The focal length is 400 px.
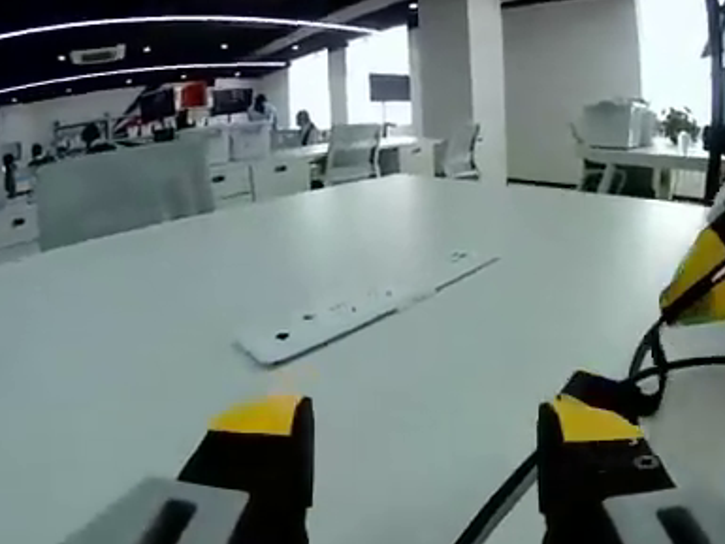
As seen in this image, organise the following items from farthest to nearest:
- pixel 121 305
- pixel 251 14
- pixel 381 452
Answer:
pixel 251 14 > pixel 121 305 > pixel 381 452

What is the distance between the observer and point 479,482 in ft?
0.527

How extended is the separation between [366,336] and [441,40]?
437.7cm

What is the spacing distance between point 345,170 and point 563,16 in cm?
375.7

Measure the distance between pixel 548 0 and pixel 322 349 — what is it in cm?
547.7

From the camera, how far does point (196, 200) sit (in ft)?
2.762

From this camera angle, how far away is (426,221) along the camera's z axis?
2.015ft

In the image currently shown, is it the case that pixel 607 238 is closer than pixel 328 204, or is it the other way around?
pixel 607 238

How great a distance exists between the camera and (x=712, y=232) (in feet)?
0.470

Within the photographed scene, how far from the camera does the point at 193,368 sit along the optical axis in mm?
270

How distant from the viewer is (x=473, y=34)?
3505 millimetres

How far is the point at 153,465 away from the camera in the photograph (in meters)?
0.177

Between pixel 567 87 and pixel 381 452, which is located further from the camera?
pixel 567 87

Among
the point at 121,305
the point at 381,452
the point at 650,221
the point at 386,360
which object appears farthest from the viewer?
the point at 650,221

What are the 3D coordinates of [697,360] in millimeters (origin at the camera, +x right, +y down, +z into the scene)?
(206, 67, 181)

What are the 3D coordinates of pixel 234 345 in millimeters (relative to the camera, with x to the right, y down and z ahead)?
(-101, 59, 300)

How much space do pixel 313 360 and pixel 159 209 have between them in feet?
2.301

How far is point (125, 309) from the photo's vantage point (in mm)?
365

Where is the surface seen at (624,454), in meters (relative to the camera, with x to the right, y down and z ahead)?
(0.060, 0.048, 0.074)

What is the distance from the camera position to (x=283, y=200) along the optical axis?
0.882 meters

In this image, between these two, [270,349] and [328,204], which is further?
[328,204]

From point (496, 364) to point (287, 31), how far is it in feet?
21.311

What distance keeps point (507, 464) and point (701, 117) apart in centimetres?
479.5
